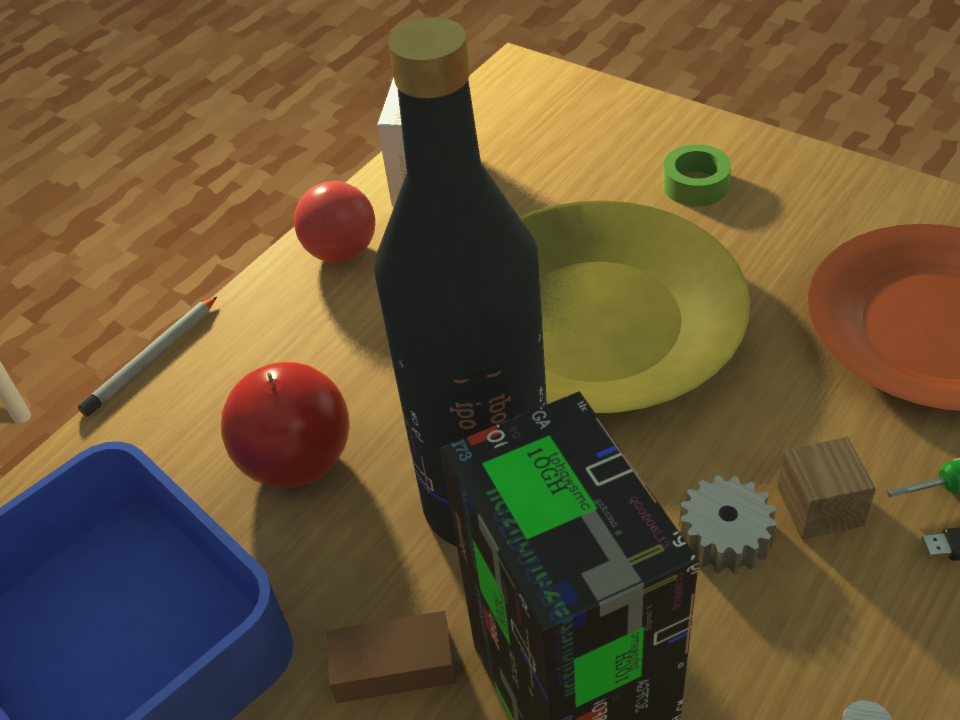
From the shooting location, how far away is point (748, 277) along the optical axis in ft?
2.481

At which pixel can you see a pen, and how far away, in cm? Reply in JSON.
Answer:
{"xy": [145, 358], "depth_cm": 73.9}

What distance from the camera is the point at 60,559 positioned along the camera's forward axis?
643mm

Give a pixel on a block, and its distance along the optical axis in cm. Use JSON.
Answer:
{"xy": [389, 657], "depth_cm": 56.5}

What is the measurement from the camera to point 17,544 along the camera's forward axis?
2.030ft

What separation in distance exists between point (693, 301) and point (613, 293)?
5.3 centimetres

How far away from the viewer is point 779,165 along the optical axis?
0.833 metres

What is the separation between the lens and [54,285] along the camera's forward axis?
199.4 cm

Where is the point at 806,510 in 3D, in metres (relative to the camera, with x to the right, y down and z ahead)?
(0.174, 0.080, 0.597)

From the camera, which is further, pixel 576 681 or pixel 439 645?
pixel 439 645

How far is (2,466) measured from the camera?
1.720 metres

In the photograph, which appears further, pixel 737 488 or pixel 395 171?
pixel 395 171

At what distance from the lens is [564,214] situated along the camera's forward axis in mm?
783

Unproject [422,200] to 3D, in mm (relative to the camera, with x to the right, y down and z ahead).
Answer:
(-24, -67, 471)

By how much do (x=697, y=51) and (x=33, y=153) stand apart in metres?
1.375

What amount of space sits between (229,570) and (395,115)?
0.347m

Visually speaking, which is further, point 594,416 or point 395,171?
point 395,171

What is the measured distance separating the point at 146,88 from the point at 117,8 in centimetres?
37.3

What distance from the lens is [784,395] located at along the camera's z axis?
0.685 metres
